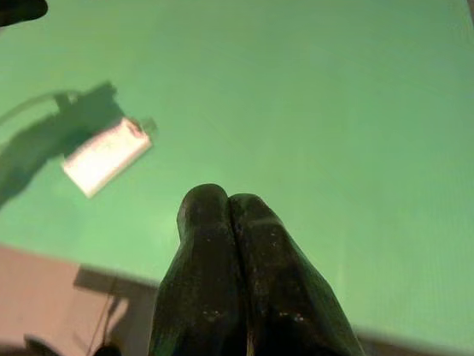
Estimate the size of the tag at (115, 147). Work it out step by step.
Physical size: about 9.6 cm
Opposite edges: (73, 182), (150, 119)
Size in the image = sqrt((150 - 73)^2 + (182 - 119)^2) = 99 px
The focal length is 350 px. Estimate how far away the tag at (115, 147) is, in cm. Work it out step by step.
Distance = focal length * physical size / size in the image = 350 * 9.6 / 99 = 33.9 cm
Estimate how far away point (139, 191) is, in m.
0.304
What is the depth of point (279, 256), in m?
0.065
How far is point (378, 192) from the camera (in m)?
0.256
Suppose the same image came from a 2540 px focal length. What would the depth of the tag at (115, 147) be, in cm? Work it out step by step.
Distance = focal length * physical size / size in the image = 2540 * 9.6 / 99 = 246.3 cm
